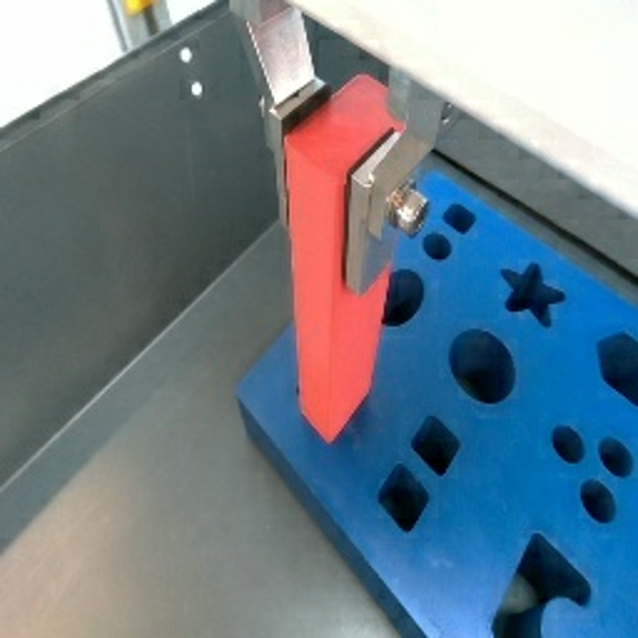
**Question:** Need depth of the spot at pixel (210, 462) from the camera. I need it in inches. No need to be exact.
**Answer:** Maybe 11in.

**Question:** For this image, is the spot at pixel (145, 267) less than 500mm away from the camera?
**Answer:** Yes.

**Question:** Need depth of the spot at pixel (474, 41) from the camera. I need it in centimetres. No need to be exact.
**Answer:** The camera is 7cm from the spot at pixel (474, 41).

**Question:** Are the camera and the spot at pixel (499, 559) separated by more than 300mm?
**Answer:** No.

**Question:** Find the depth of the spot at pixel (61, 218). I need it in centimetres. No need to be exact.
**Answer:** Its depth is about 26cm.

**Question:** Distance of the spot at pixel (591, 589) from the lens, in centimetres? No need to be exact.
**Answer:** The spot at pixel (591, 589) sits about 20cm away.

